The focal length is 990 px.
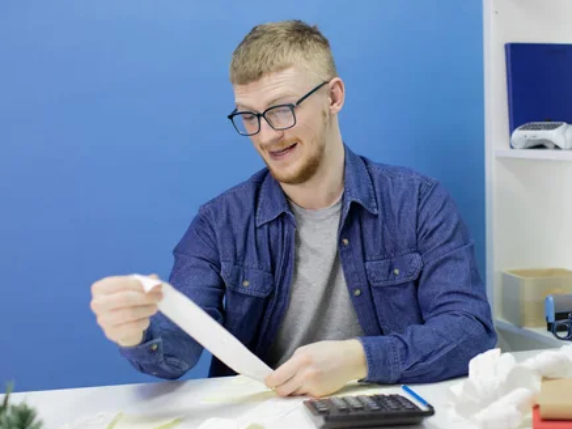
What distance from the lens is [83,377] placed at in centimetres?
260

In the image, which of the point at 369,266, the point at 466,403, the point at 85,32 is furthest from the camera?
the point at 85,32

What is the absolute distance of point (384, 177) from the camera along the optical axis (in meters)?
2.13

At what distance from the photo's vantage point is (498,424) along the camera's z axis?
1394mm

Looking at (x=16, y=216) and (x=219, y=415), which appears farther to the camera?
(x=16, y=216)

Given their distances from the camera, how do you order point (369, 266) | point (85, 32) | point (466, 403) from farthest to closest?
point (85, 32) → point (369, 266) → point (466, 403)

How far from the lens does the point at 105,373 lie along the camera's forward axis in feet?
8.60

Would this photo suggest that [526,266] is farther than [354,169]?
Yes

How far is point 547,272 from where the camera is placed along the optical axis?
266cm

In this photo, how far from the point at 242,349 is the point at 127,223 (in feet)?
3.49

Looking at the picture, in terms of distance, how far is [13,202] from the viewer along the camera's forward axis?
8.13ft

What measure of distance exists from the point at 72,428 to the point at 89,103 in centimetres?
123

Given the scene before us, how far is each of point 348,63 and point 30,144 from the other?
0.86m

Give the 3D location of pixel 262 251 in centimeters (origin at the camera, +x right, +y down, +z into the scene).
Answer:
(-5, 8, 206)

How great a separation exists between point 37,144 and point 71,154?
0.09 metres

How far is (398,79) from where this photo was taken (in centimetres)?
271

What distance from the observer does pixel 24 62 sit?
8.03 ft

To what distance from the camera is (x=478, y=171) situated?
2.82 metres

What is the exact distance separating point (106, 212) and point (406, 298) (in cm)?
89

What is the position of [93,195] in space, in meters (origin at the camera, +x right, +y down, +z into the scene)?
(-0.49, -0.05, 2.53)

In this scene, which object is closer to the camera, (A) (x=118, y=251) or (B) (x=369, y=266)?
(B) (x=369, y=266)

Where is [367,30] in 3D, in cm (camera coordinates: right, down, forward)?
(22, -50, 267)

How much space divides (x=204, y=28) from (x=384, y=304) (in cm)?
93
